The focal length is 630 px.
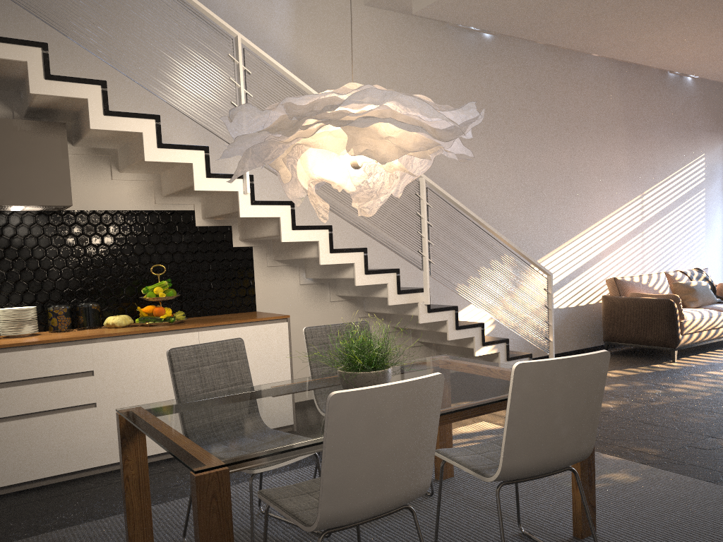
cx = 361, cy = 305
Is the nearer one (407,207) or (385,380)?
(385,380)

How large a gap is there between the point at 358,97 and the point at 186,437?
51.2 inches

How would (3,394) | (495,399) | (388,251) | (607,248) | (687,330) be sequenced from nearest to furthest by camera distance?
1. (495,399)
2. (3,394)
3. (388,251)
4. (687,330)
5. (607,248)

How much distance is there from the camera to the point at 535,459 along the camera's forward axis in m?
2.25

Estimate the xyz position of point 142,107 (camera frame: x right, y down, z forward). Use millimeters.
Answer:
(-1608, -1456, 4600)

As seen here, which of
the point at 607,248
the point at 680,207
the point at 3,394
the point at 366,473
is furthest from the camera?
the point at 680,207

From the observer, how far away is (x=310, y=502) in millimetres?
2169

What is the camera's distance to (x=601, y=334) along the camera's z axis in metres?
7.72

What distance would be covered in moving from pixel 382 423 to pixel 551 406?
0.69 metres

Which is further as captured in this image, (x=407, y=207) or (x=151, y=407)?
(x=407, y=207)

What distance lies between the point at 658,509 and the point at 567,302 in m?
4.54

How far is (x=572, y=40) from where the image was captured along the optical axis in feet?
21.3

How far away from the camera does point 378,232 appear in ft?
15.3

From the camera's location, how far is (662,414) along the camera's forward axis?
185 inches

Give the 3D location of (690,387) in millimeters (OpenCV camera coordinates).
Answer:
(2905, 729, 5526)

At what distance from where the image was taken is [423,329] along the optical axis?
5.50m

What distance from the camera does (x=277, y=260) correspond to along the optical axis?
5224 mm

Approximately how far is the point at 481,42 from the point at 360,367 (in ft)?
16.4

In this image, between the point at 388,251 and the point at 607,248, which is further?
the point at 607,248

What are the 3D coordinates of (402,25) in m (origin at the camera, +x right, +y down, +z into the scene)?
(0.39, -2.63, 5.87)

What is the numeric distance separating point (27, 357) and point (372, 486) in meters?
2.68

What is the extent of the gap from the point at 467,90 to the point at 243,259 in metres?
3.01

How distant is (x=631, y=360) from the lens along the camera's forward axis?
6.96 metres
